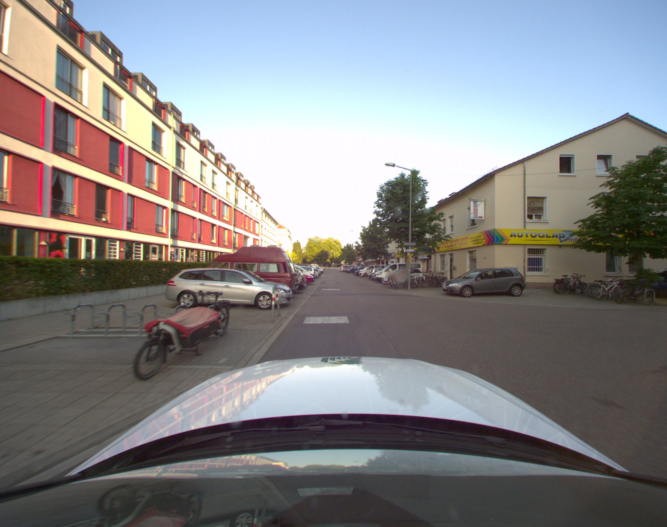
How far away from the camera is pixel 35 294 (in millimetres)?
7510

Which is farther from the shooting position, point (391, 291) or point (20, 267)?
point (391, 291)

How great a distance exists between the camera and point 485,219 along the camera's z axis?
1797 cm

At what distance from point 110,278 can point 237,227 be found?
31.6 m

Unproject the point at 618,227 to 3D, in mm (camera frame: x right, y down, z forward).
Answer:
(16215, -1954, 14425)

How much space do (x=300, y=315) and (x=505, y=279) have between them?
36.8 feet

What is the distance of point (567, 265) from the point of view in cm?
1692

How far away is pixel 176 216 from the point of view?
24817 mm

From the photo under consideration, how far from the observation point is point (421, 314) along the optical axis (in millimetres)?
8272

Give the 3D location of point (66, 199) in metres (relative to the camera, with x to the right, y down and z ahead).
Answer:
(-17.24, -3.93, 15.81)

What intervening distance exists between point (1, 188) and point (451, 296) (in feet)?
74.6

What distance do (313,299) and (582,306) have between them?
38.7 ft

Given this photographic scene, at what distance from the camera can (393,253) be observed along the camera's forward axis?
44.4 m

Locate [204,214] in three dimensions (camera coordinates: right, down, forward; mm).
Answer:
(-15928, -5518, 29644)

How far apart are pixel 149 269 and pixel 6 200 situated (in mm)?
7549

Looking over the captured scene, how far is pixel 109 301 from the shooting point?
9522 mm

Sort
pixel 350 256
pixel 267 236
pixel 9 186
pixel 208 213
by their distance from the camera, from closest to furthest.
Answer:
pixel 9 186
pixel 208 213
pixel 267 236
pixel 350 256

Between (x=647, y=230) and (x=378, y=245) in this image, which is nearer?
(x=647, y=230)

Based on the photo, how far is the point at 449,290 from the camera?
13634mm

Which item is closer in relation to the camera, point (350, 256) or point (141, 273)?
point (141, 273)

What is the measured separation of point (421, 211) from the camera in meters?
18.3

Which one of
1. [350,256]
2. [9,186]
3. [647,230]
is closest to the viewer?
[9,186]

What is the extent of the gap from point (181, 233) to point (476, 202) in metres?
26.9
